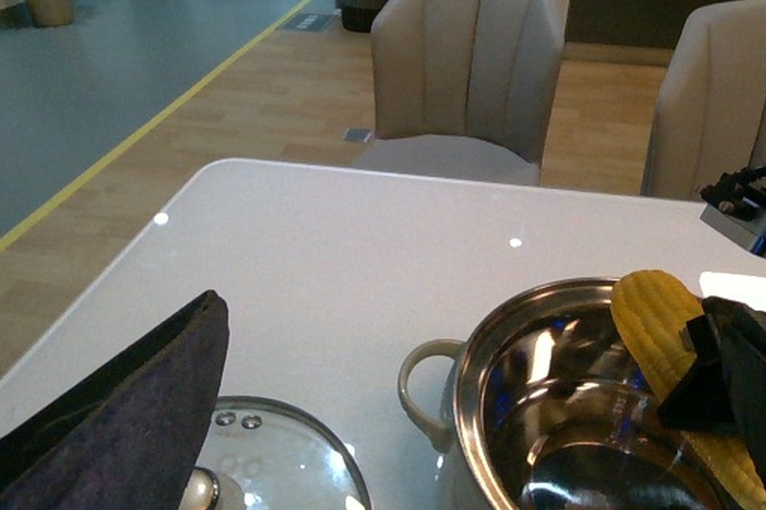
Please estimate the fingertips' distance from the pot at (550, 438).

14.7 inches

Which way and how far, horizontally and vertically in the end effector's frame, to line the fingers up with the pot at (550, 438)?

Right by 3.4 inches and down by 11.8 inches

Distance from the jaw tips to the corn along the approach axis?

6.5 inches

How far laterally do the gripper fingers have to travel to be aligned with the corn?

Right by 4.5 inches

